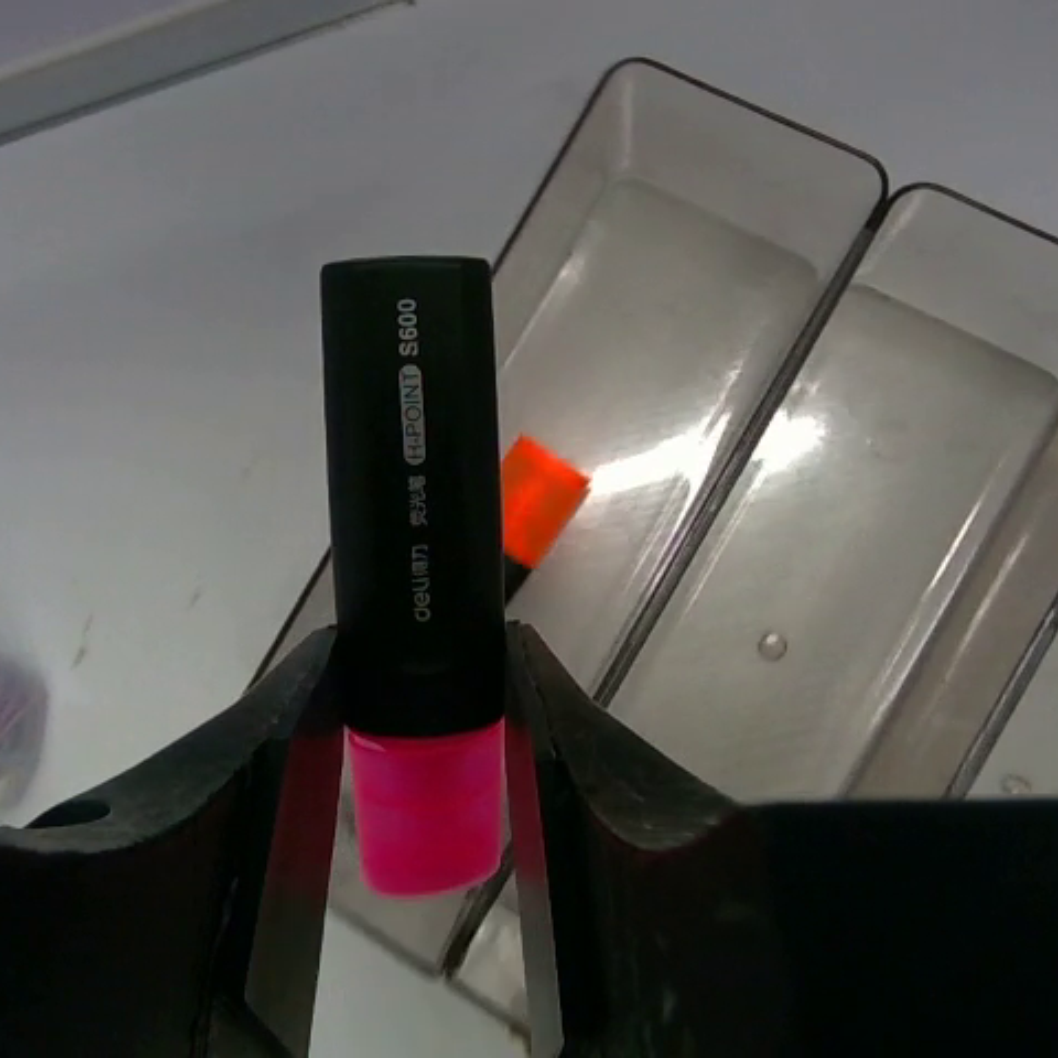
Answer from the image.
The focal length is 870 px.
Tell me the actual length of the pink-black highlighter. I need it in cm. No need to be exact. Answer: Around 10 cm long.
would the pink-black highlighter be more than 4 cm across Answer: no
